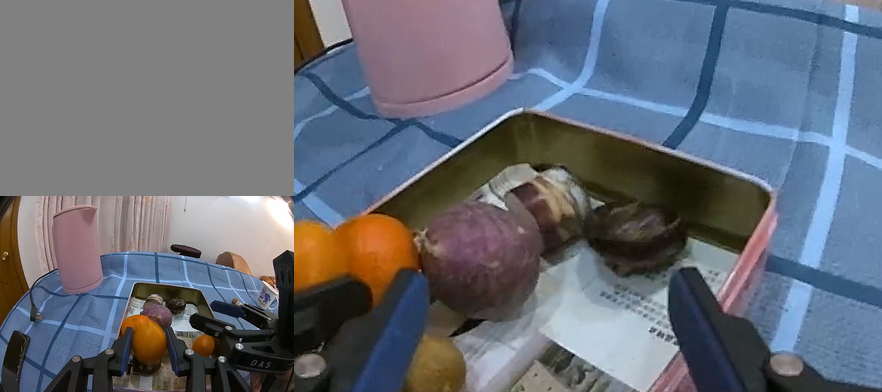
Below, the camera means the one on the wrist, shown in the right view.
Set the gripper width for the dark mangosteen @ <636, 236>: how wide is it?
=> 0.043 m
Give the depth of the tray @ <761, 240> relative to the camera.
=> 0.149 m
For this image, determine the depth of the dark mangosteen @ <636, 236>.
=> 0.182 m
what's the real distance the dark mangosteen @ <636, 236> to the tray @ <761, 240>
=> 0.053 m
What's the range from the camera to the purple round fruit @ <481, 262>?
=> 0.166 m
